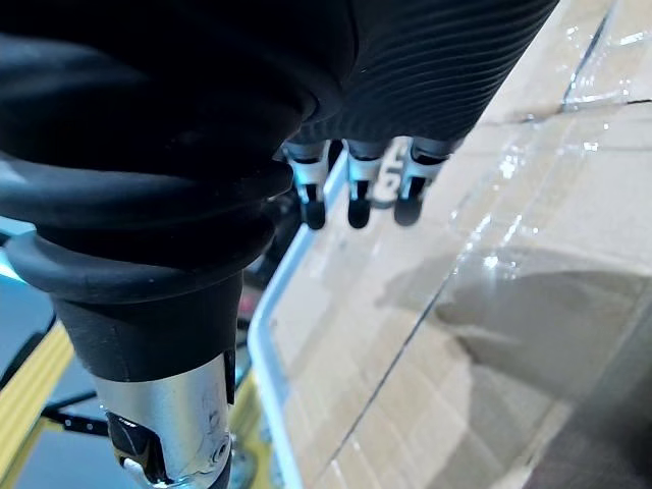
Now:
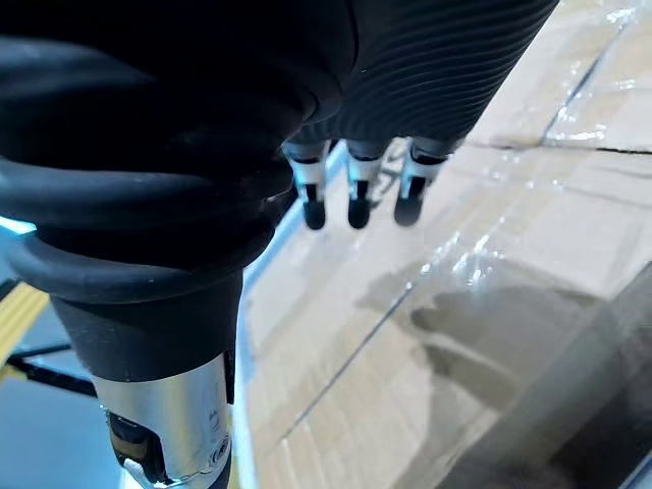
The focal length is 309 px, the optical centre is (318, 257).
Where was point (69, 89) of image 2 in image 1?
on the gripper
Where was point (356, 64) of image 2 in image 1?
on the gripper
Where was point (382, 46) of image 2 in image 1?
on the gripper
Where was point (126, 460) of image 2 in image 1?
on the gripper
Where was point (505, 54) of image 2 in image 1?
on the gripper
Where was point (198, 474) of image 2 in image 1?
on the gripper
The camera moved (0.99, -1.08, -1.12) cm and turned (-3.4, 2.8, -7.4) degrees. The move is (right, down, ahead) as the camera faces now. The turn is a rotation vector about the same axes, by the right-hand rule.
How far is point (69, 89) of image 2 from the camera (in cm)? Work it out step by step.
In image 1: it moves with the camera, so can't triangulate
Estimated depth ≈ 3.7 cm
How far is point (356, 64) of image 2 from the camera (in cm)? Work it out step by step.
In image 1: it moves with the camera, so can't triangulate
Estimated depth ≈ 6.4 cm
